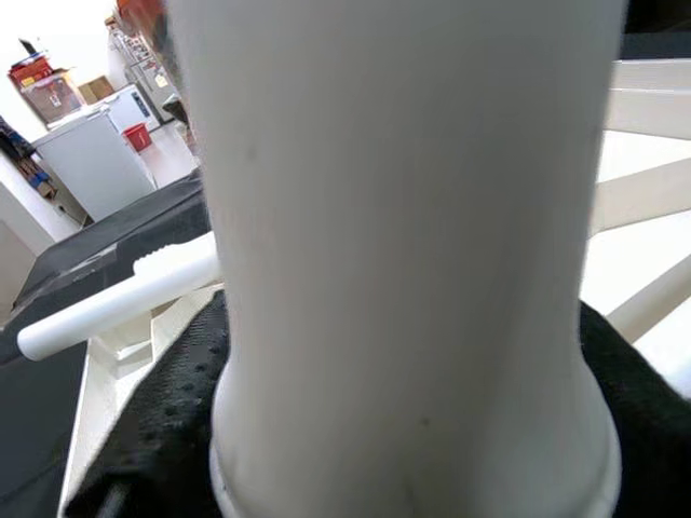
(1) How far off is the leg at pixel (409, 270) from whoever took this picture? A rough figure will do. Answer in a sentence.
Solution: In this image, the depth of the leg at pixel (409, 270) is roughly 5 cm.
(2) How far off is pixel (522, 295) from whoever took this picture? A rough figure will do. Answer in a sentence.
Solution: In this image, the depth of pixel (522, 295) is roughly 5 cm.
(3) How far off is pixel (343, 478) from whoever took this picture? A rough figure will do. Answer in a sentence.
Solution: In this image, the depth of pixel (343, 478) is roughly 6 cm.
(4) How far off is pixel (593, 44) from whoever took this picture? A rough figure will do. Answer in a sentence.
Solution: In this image, the depth of pixel (593, 44) is roughly 4 cm.
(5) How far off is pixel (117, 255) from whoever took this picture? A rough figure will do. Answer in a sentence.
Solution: In this image, the depth of pixel (117, 255) is roughly 48 cm.
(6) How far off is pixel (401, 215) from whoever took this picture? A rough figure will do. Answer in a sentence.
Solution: In this image, the depth of pixel (401, 215) is roughly 5 cm.
